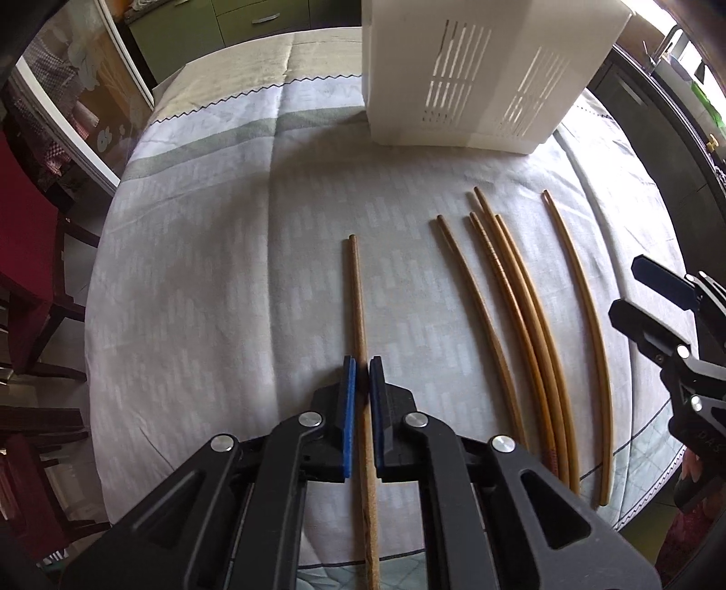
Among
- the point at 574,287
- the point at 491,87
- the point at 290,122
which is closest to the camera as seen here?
the point at 491,87

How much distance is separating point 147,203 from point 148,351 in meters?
0.11

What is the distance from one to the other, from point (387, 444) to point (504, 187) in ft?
0.56

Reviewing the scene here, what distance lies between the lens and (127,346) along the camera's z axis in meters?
0.13

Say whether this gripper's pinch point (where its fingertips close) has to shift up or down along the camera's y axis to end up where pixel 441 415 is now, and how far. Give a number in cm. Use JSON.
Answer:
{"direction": "down", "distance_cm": 2.3}

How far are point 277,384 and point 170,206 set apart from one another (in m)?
0.14

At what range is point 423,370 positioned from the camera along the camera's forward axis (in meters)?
0.13

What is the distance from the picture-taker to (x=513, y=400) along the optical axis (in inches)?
4.84

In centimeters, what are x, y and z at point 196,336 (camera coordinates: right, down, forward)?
(-8.8, 2.1, 13.1)

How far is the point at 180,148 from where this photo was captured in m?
0.17

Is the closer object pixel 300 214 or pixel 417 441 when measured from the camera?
pixel 417 441

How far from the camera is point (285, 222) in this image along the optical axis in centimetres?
14.8

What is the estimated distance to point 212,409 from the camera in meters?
0.12

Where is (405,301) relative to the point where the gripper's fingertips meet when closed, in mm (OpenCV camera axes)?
(23, -33, 8)

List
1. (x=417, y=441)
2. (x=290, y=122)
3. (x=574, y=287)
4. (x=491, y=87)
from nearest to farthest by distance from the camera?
(x=417, y=441) → (x=491, y=87) → (x=574, y=287) → (x=290, y=122)

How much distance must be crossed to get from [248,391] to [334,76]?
25.0 cm

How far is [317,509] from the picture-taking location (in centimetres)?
11.0

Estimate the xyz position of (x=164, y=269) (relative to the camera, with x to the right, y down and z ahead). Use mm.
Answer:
(-120, -17, 139)

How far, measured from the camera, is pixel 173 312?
13.3cm

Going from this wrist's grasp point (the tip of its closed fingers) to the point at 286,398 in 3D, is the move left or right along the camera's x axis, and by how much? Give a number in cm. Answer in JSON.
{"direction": "left", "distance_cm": 3.5}

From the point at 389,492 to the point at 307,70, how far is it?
32.3cm

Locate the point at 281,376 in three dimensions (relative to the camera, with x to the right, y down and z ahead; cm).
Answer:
(-3.8, 3.8, 12.7)

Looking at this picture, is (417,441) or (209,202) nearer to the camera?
(417,441)

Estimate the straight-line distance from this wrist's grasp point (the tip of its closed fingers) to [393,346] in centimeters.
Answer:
2.0

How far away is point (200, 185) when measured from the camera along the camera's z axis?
15.5cm

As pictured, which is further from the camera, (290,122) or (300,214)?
(290,122)

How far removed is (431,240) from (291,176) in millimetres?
92
